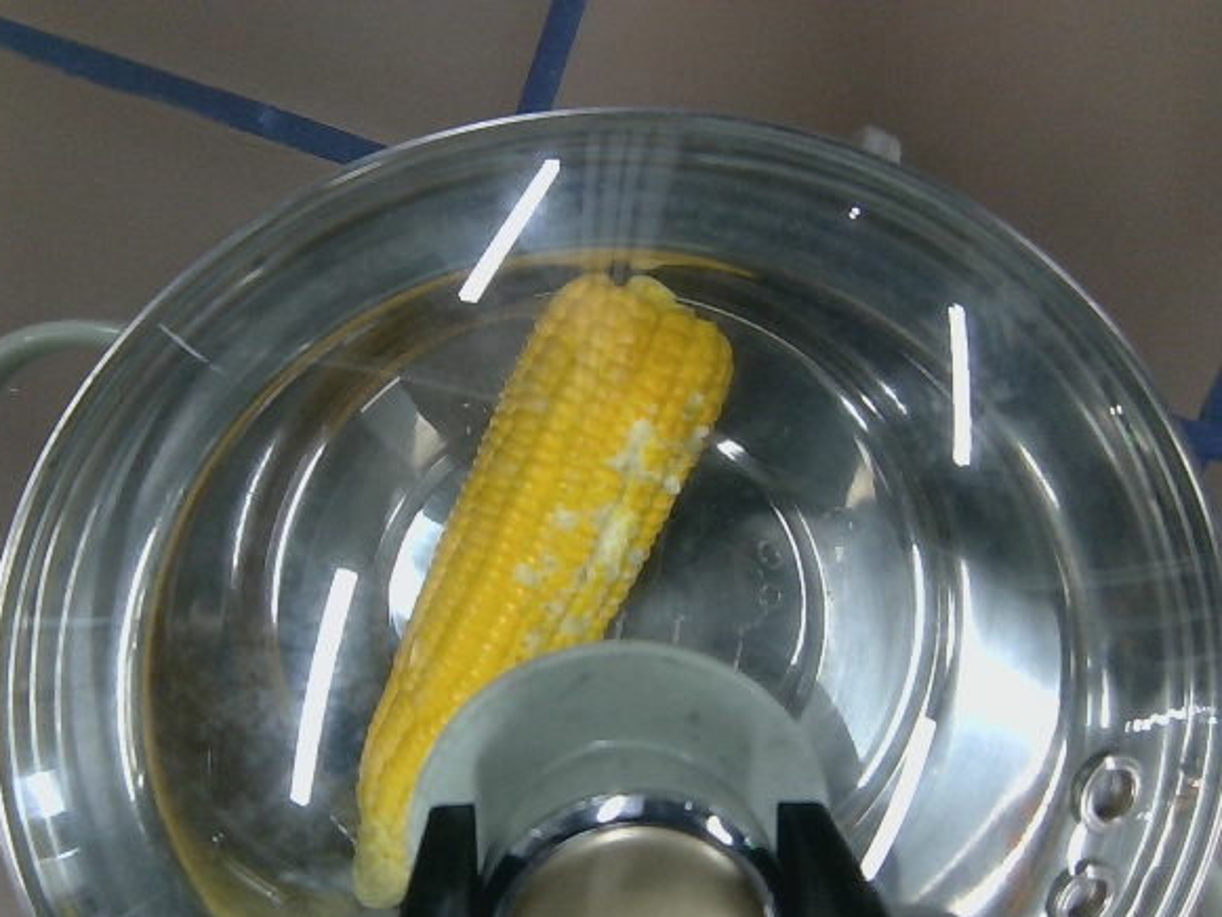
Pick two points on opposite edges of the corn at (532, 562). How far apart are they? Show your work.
Actual span ≈ 16.9 cm
Endpoints: (368, 902), (666, 289)
Span in pixels = √((666 - 368)² + (902 - 289)²) = 682 px
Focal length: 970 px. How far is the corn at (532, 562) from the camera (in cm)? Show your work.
Distance from the camera = focal length · actual span / span in pixels = 970 · 16.9 / 682 = 24.0 cm
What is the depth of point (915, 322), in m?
0.205
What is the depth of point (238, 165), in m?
0.309
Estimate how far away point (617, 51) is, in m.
0.301
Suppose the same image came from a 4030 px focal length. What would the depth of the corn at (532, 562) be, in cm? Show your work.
Distance from the camera = focal length · actual span / span in pixels = 4030 · 16.9 / 682 = 99.9 cm
